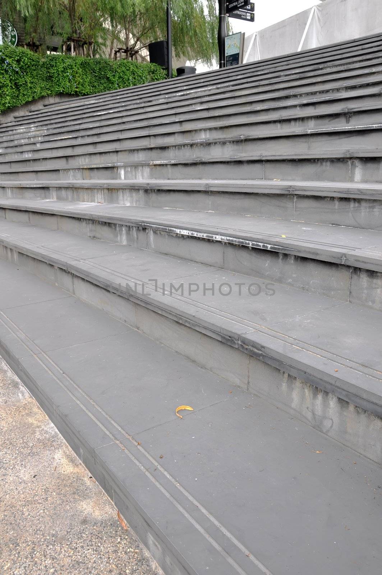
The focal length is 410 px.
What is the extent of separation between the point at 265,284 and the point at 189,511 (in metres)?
1.70

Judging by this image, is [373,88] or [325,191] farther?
[373,88]

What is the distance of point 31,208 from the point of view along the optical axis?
5703 mm

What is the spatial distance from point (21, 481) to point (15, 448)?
260mm

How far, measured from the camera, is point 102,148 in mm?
7879

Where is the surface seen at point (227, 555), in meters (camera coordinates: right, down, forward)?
(0.11, 0.83, 1.27)

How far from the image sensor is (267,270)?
2902 millimetres

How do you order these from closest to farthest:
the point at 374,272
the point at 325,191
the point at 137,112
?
1. the point at 374,272
2. the point at 325,191
3. the point at 137,112

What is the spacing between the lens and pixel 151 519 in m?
1.40

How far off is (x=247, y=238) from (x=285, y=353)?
1.30m

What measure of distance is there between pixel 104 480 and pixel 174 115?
7592 mm

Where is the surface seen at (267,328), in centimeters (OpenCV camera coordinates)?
(39, 21, 212)

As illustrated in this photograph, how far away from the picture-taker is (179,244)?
3.62 m

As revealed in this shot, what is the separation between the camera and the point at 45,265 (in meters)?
4.18

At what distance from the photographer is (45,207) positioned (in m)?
5.50

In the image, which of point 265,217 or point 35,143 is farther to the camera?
point 35,143

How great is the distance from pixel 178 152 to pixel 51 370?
4.31m

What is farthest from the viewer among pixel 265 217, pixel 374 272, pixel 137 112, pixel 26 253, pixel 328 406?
pixel 137 112

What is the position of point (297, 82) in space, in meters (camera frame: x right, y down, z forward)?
(1.76, -3.40, 6.83)

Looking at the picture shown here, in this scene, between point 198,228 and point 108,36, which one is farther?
point 108,36

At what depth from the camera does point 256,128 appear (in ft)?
17.8

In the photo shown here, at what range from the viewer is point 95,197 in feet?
19.9

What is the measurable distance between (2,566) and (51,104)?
16.4 m
